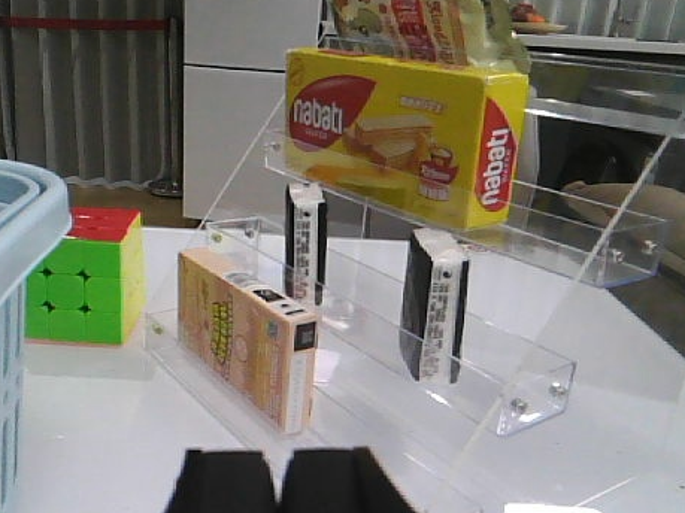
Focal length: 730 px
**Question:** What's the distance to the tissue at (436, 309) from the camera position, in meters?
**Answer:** About 0.398 meters

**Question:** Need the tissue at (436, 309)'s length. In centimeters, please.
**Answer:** About 8.3 centimeters

